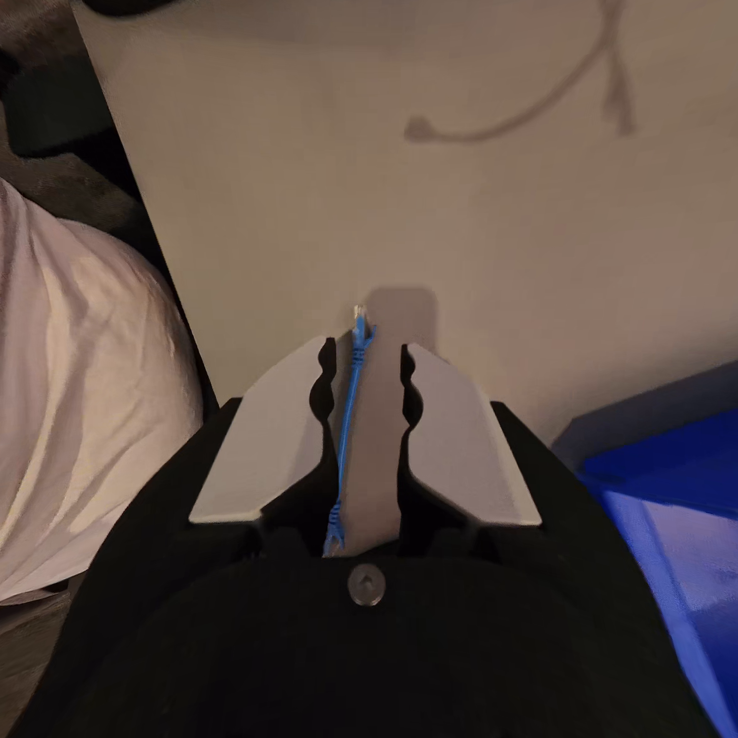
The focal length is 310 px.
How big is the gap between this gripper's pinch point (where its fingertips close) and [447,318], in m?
0.084

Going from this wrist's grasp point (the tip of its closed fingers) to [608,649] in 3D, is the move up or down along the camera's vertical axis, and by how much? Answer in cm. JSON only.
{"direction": "down", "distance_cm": 4.9}

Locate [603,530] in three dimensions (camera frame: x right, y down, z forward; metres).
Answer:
(0.046, 0.032, 0.061)

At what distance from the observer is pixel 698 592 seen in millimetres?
188

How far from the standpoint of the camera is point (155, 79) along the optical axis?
0.727ft

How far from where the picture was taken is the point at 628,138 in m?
0.199

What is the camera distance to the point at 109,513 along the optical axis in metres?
0.249

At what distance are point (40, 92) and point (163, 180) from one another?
31.6cm

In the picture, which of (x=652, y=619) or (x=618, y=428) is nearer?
(x=652, y=619)

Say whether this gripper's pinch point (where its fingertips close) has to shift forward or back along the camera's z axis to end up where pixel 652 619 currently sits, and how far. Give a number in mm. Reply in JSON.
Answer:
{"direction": "back", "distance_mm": 94}

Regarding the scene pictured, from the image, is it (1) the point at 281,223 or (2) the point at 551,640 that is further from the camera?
(1) the point at 281,223

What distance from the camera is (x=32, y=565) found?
22.4 cm

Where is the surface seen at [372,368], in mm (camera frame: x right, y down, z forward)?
(2, 0, 207)

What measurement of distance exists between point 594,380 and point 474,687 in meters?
0.207

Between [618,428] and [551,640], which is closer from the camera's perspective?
[551,640]

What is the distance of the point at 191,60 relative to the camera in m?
0.220

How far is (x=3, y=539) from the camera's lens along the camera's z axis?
18.6cm

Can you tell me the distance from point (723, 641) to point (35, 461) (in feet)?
1.421

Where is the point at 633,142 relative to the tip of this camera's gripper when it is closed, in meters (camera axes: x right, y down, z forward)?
(0.170, -0.135, 0.056)

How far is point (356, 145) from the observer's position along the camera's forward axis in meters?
0.211

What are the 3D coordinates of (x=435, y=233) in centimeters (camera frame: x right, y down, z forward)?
(4.4, -9.0, 20.6)

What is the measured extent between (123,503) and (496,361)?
0.309m

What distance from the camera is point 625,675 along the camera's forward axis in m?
0.041

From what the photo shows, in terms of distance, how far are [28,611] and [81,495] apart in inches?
14.98

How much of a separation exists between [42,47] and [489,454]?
171.9 centimetres
